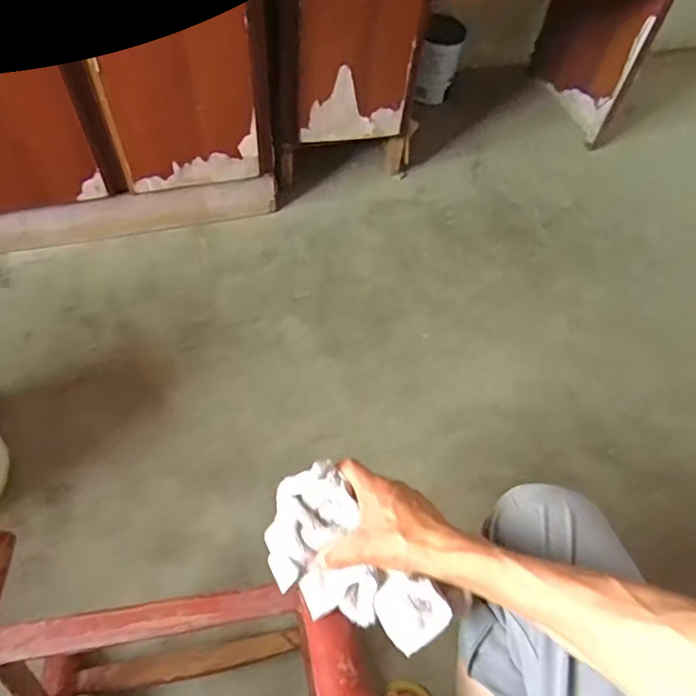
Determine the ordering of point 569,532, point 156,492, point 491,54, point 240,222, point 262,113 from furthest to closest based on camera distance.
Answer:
1. point 491,54
2. point 240,222
3. point 262,113
4. point 156,492
5. point 569,532

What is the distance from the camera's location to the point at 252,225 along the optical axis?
119.9cm

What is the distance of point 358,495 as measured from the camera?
47.9 centimetres

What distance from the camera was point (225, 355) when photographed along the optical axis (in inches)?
41.44

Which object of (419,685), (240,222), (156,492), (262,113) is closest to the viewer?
(419,685)

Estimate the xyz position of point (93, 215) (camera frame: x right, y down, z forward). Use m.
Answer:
(-0.530, -0.269, 1.183)

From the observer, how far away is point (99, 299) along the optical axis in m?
1.11

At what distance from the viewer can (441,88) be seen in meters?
1.46

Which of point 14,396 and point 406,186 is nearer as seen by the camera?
point 14,396

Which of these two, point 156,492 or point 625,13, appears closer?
point 156,492

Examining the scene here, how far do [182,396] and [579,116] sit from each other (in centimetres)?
115.6

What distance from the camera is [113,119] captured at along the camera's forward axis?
995mm

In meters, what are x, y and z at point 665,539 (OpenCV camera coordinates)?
(0.597, 0.363, 0.983)

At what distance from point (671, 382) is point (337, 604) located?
903 millimetres

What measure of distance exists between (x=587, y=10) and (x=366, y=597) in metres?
1.43

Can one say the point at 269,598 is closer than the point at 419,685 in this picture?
Yes

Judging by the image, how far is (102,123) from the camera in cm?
99.7

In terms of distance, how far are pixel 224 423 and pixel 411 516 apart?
1.999 ft

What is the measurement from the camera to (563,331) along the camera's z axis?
1.16 m

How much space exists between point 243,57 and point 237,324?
0.45 meters

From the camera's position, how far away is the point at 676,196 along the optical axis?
1.60 metres

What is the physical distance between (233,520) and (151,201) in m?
0.70

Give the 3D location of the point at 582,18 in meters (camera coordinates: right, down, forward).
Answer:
(0.553, -0.763, 1.365)
